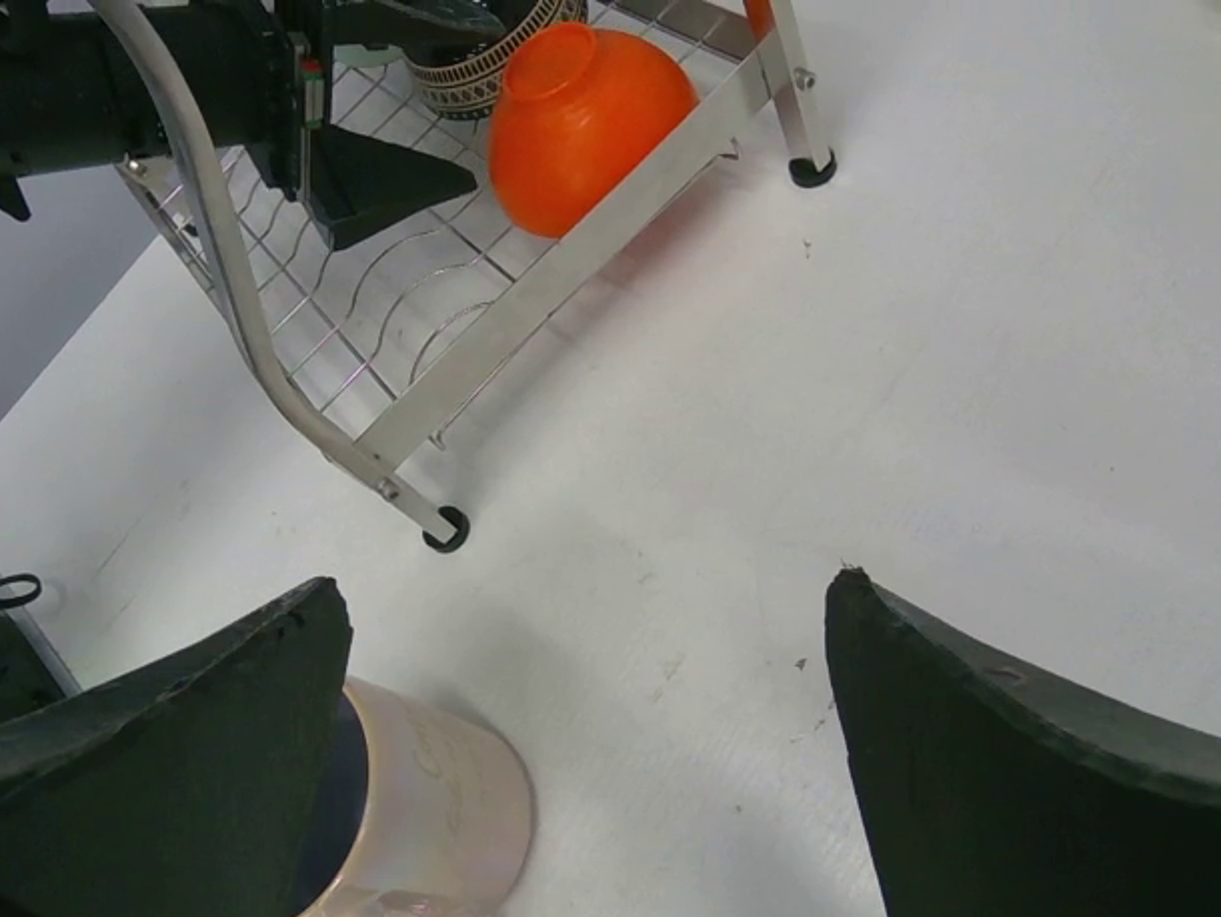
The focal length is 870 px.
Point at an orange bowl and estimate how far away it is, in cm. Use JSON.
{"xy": [593, 101], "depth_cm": 37.5}
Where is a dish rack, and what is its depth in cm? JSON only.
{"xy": [405, 315], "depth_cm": 50.4}
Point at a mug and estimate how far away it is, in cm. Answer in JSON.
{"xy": [411, 861], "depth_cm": 27.0}
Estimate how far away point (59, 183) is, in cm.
64.6
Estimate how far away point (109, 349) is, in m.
0.622
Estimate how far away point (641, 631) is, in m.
0.368
